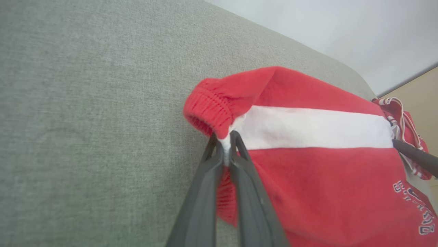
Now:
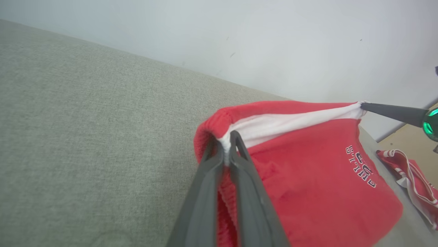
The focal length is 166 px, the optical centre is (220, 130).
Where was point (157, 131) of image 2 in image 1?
[121, 39]
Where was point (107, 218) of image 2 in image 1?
[55, 116]
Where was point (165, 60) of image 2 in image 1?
out of view
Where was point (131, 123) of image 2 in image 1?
[90, 27]
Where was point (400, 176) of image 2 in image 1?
[392, 124]
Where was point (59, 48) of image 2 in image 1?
out of view
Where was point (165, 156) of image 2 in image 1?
[130, 65]
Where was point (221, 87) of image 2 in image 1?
[209, 9]
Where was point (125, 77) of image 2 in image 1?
out of view
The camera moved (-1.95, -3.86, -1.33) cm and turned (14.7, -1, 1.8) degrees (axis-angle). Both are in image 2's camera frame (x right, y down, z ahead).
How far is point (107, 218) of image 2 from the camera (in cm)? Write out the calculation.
In image 1: (55, 116)
Lens distortion: too large to triangulate
Depth ≈ 10.4 cm
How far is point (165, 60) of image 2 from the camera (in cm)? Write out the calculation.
In image 1: out of view, so can't triangulate
Depth ≈ 44.4 cm
